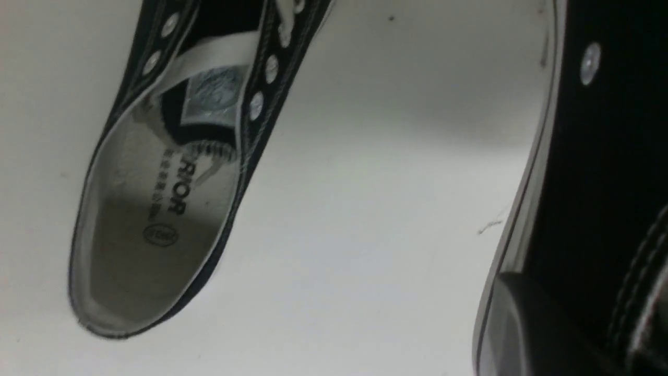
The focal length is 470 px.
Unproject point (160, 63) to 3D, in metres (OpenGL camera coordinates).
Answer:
(-0.074, 0.054, -0.201)

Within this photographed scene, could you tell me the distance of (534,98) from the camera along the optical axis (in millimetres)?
297

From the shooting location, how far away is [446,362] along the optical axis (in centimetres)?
30.2

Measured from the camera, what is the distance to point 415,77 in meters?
0.284

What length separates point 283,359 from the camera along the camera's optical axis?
285 mm

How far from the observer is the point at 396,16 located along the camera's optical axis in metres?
0.280

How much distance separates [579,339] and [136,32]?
10.07 inches

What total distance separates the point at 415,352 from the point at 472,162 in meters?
0.124

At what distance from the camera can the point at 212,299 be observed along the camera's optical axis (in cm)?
27.6

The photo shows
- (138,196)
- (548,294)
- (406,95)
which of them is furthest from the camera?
(406,95)

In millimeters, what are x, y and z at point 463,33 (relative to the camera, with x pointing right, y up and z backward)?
(78, 96, -287)

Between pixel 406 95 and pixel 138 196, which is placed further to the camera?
pixel 406 95

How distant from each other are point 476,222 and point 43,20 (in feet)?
0.893

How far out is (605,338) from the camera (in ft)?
0.274

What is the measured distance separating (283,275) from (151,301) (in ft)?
0.274

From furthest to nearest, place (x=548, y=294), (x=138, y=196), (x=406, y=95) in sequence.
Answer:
(x=406, y=95) > (x=138, y=196) > (x=548, y=294)

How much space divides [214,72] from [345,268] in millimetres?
144

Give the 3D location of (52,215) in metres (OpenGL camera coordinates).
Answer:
(-0.154, -0.013, -0.260)

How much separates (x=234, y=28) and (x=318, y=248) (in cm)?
14.0

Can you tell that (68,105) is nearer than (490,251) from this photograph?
Yes

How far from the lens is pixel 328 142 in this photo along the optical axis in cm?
27.9

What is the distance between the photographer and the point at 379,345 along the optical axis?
0.293 m

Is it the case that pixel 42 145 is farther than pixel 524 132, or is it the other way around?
pixel 524 132
